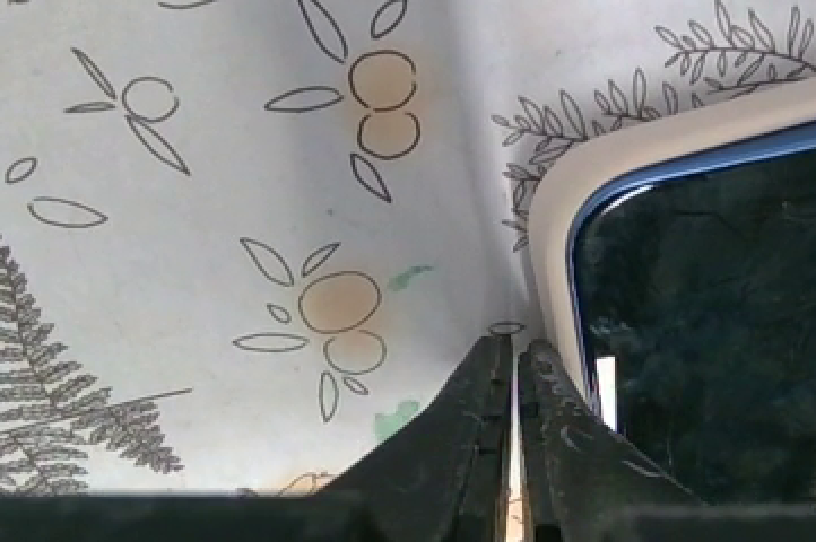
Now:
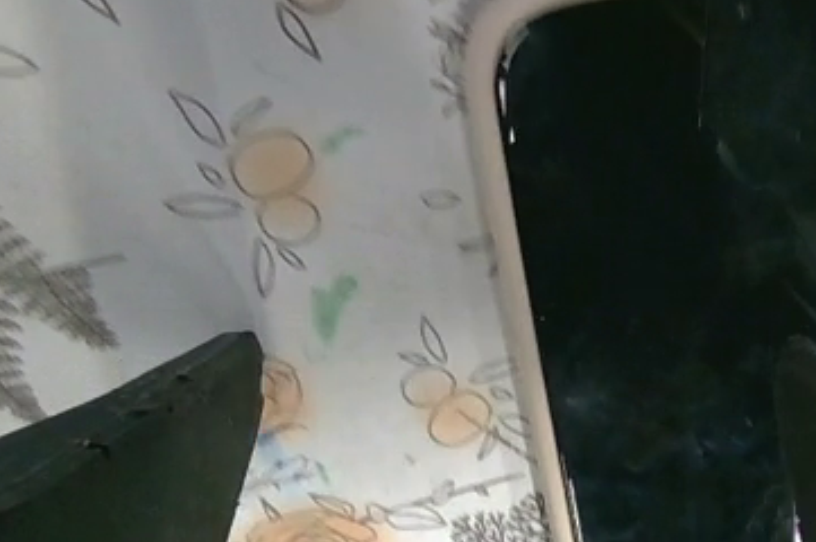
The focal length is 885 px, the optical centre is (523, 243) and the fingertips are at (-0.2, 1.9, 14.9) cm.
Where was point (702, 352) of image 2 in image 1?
[765, 482]
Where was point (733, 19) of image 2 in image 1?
out of view
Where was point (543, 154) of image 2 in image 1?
[620, 319]
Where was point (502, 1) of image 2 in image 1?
[582, 151]
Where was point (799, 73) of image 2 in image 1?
out of view
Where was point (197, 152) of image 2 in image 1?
[267, 293]
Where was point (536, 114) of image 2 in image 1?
[616, 279]
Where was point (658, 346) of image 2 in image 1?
[722, 479]
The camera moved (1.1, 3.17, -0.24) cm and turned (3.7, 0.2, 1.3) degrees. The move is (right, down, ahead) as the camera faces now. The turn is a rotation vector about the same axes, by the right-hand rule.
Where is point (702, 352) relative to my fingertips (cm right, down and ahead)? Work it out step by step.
Match in image 1: (765, 482)
Lens distortion: small
With the camera's turn undone = (765, 482) rotated by (-3.7, -0.2, -1.3) degrees = (773, 539)
Disparity in y = 539 − 352 = 187 px
Pixels from centre = 539 − 243 = 296 px
Depth = (focal length × move down − pixels from centre × move ahead) / disparity = (885 × 3.17 − 296 × (-0.24)) / 187 = (2805.45 − (-71.04)) / 187 = 2876.49 / 187 = 15.4 cm
Right of the camera = (x − centre x) × depth / focal length = (702 − 523) × 15.4 / 885 = 3.1 cm
Down from the camera = (y − centre y) × depth / focal length = (352 − 243) × 15.4 / 885 = 1.9 cm
From the fingertips = (right, down, depth) − fingertips = (3.1, 1.9, 15.4) − (-0.2, 1.9, 14.9) = (3.3, 0.0, 0.5) cm
If I closed now, would that point be between the fingertips? maybe
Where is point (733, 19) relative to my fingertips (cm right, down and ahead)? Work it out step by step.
Match in image 1: out of view, so can't triangulate
Estimated depth ≈ 13.9 cm
Right of the camera = (x − centre x) × depth / focal length = (733 − 523) × 13.9 / 885 = 3.3 cm
Down from the camera = (y − centre y) × depth / focal length = (19 − 243) × 13.9 / 885 = -3.5 cm
From the fingertips = (right, down, depth) − fingertips = (3.3, -3.5, 13.9) − (-0.2, 1.9, 14.9) = (3.5, -5.4, -1.0) cm
If I closed now, would that point be between the fingertips? no
